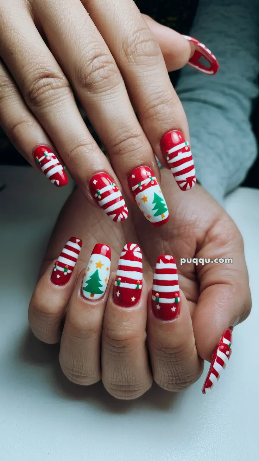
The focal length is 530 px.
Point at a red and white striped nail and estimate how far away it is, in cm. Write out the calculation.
Pixel: (128, 277)
Opposite edges: (125, 307), (133, 243)
Size in pixels = √((133 − 125)² + (307 − 243)²) = 64 px
Actual size ≈ 2.2 cm
Distance from the camera = focal length × actual size / size in pixels = 530 × 2.2 / 64 = 18.2 cm
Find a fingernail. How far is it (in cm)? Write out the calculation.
Pixel: (165, 289)
Opposite edges: (165, 254), (166, 320)
Size in pixels = √((166 − 165)² + (320 − 254)²) = 66 px
Actual size ≈ 2.2 cm
Distance from the camera = focal length × actual size / size in pixels = 530 × 2.2 / 66 = 17.7 cm
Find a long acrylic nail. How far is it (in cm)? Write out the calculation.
Pixel: (219, 361)
Opposite edges: (206, 393), (231, 330)
Size in pixels = √((231 − 206)² + (393 − 330)²) = 68 px
Actual size ≈ 2.3 cm
Distance from the camera = focal length × actual size / size in pixels = 530 × 2.3 / 68 = 17.9 cm
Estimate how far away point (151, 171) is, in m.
0.194
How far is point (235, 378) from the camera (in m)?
0.194
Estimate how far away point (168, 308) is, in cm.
17.6
